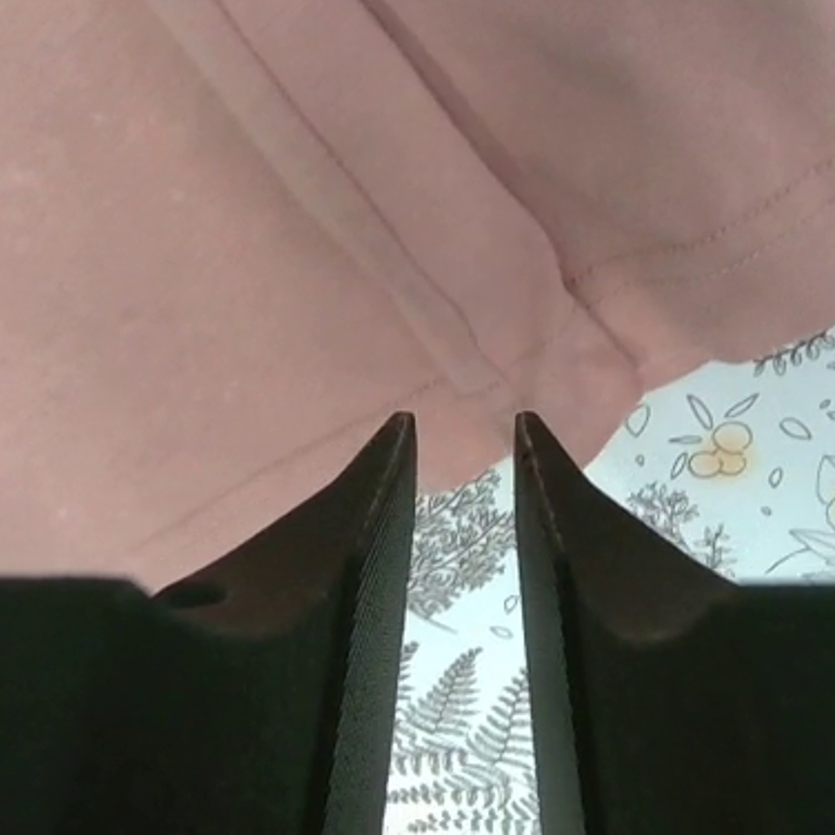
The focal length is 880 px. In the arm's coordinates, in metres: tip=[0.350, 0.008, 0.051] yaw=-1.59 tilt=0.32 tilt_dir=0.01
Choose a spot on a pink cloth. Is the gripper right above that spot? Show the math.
Pink cloth: pixel (229, 114)
Where the gripper would land: (465, 315)
Offset right in the picture ≈ -0.044 m
Offset up in the picture ≈ 0.041 m
Picture right, in the arm's axes = (cos(yaw), sin(yaw)) = (cos(-1.59), sin(-1.59)) = (-0.019, -1.000)
Picture up, in the arm's axes = (-sin(yaw), cos(yaw)) = (1.000, -0.019)
Move = offset right × picture right + offset up × picture up = -0.044 × (-0.019, -1.000) + 0.041 × (1.000, -0.019) = (0.042, 0.043) m
Goal = tip + move = (0.350, 0.008) + (0.042, 0.043) = (0.392, 0.051) m
Length of the move = √(0.042² + 0.043²) = 0.060 m
Lined up (within 0.02 m)? 0.060 ≥ 0.02, so no
